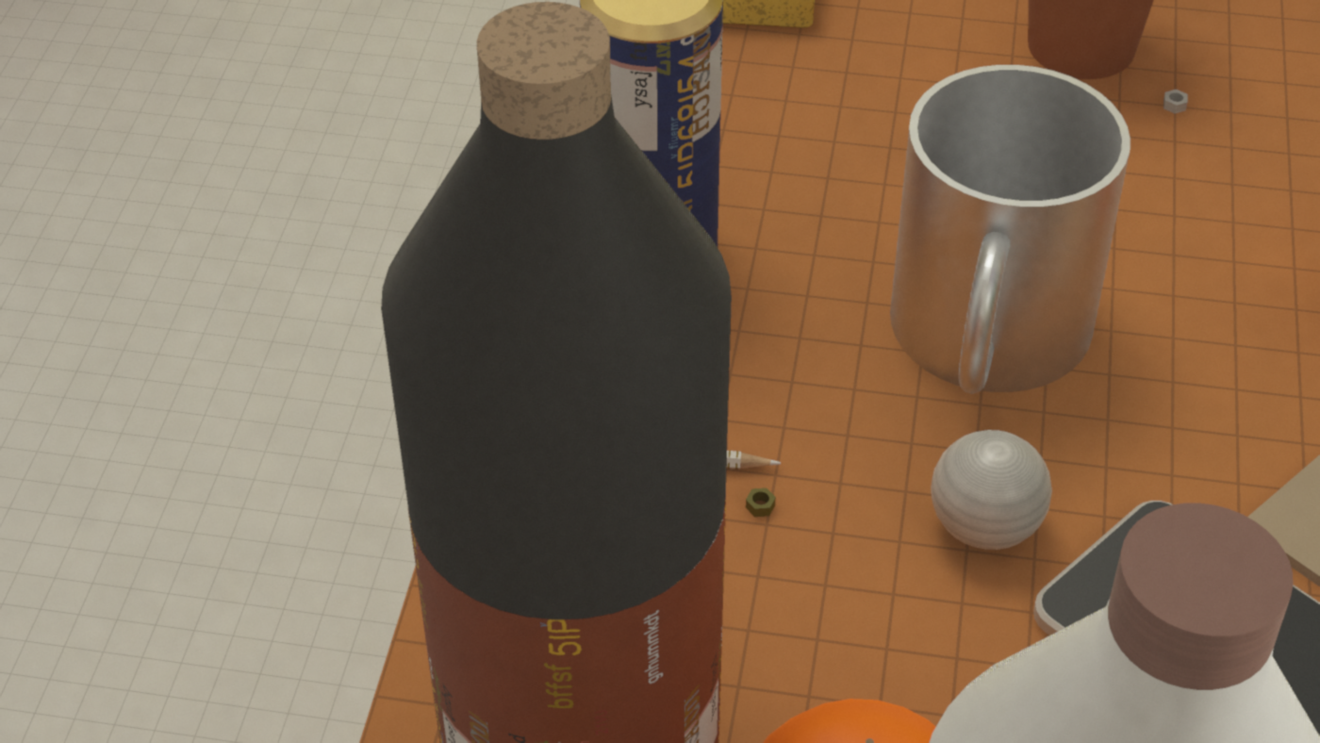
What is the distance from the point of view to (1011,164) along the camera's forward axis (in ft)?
2.80

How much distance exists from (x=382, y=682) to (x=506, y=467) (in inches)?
9.43

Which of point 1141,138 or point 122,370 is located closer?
point 1141,138

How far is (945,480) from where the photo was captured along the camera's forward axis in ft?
2.50

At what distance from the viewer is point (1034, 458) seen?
76.3cm

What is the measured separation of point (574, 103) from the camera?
48.2 cm

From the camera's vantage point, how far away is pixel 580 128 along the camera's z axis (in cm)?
48.8

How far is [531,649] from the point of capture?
57.9cm

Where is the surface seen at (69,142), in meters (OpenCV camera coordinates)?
(-0.551, -0.213, 2.014)

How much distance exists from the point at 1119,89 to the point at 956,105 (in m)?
0.17

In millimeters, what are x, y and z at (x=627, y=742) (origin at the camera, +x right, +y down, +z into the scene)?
(-9, 106, 615)

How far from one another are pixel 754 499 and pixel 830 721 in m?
0.16

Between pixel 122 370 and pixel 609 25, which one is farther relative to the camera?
pixel 122 370

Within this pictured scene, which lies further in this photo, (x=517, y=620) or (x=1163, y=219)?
(x=1163, y=219)

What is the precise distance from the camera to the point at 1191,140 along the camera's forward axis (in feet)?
3.08

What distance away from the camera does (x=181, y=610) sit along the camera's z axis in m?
1.64

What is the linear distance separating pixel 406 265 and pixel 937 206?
0.31 meters
